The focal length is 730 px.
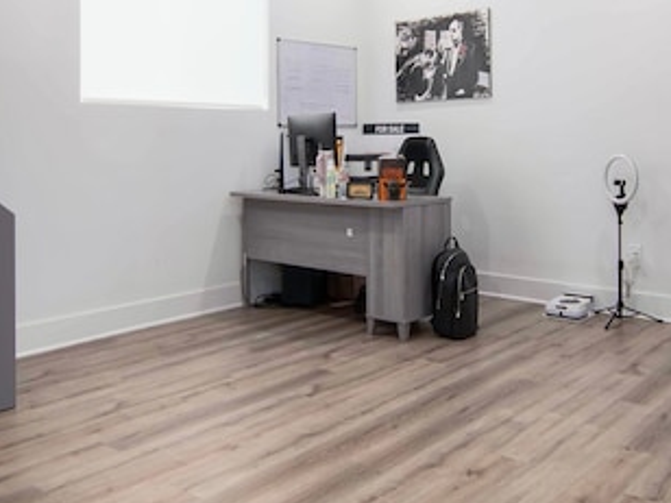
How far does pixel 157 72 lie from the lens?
15.1 feet

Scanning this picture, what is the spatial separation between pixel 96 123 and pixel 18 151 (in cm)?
48

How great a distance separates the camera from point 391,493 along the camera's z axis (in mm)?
2400

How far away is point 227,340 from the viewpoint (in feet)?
13.9

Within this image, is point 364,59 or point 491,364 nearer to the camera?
point 491,364

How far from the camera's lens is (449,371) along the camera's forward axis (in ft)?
11.8

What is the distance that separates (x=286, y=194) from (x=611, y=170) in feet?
6.81

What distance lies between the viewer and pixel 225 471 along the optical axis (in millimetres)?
2608

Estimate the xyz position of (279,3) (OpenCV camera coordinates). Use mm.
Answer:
(-395, -1780, 5074)

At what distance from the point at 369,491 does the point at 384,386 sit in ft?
3.26

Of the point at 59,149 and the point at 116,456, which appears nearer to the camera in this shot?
the point at 116,456

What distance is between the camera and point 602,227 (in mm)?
4613

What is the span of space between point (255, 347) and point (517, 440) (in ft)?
5.77

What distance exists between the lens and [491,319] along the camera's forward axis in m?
4.60

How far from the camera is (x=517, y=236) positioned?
5057mm

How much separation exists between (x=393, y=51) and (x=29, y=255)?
9.91 ft

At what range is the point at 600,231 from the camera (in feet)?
15.2

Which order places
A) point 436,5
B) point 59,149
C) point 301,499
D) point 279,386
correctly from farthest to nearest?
point 436,5 → point 59,149 → point 279,386 → point 301,499

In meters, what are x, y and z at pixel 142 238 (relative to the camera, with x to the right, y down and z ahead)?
(-1.15, -0.10, 4.52)

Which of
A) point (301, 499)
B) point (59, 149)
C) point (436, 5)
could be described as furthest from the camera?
point (436, 5)

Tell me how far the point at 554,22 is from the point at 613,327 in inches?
80.0

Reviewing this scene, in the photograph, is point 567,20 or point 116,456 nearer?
point 116,456

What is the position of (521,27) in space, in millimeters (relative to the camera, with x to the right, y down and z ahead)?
(1300, -1560, 4827)
